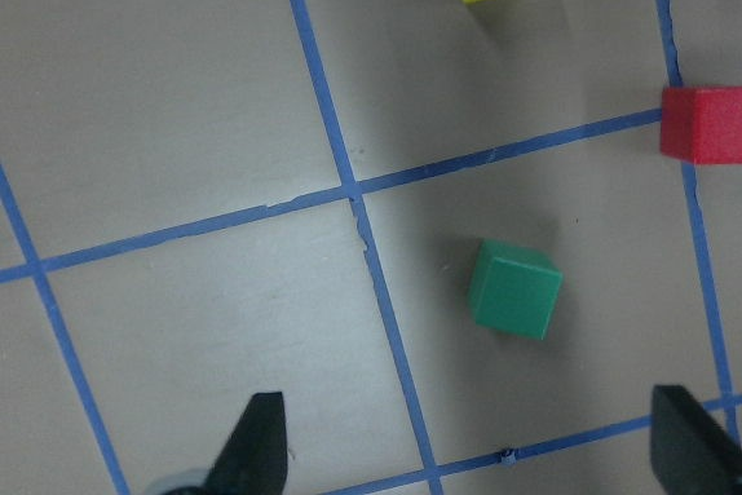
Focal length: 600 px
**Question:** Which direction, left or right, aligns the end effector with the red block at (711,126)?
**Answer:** right

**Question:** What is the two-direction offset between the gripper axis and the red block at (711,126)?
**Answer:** right by 6.8in, then up by 2.8in

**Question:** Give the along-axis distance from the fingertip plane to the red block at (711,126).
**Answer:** 9.1in

